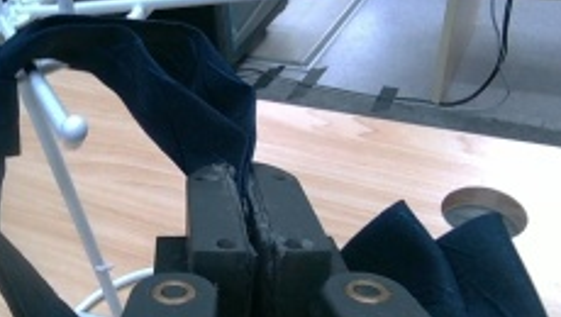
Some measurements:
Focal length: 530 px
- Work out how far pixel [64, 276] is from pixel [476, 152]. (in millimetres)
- 303 millimetres
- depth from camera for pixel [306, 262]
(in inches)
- 3.1 inches
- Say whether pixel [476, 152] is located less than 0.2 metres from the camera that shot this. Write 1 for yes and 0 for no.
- 0
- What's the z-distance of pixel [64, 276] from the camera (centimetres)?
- 32.6 centimetres
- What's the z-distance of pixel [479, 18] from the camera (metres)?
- 1.746 metres
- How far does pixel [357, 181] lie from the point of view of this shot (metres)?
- 0.390 metres
